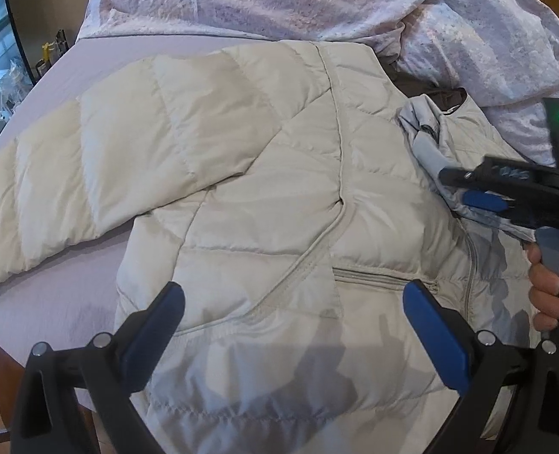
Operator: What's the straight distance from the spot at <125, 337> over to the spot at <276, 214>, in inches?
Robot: Approx. 5.2 in
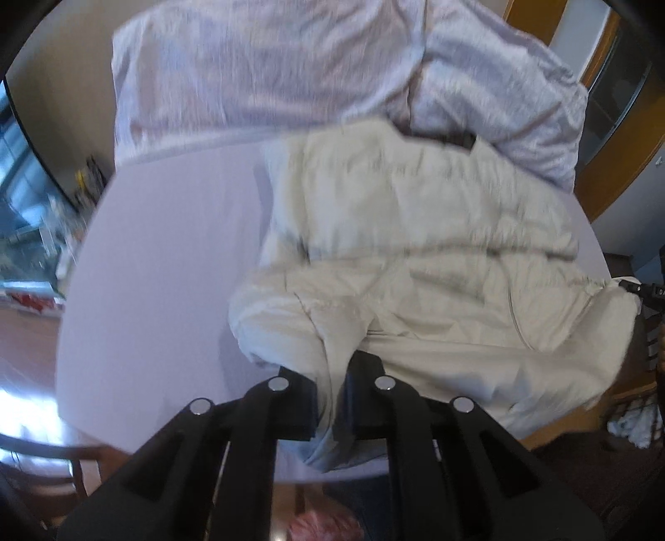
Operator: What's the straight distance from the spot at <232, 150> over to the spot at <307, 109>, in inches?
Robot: Approx. 5.5 in
